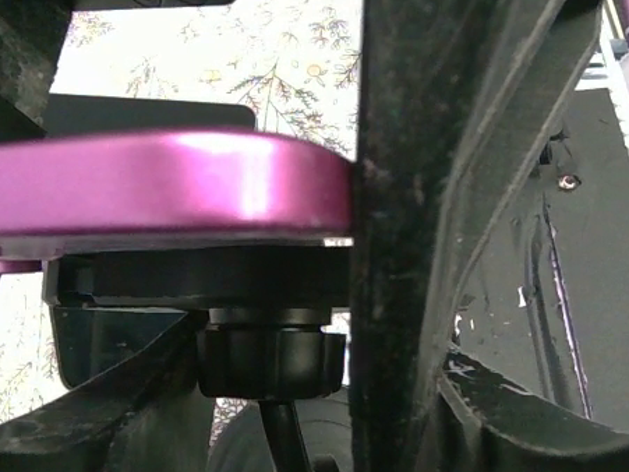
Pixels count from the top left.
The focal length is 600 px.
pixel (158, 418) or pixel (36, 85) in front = pixel (158, 418)
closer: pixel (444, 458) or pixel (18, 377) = pixel (444, 458)
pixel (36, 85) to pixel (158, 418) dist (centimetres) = 7.2
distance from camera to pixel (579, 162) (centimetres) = 35.3
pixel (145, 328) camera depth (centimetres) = 31.2
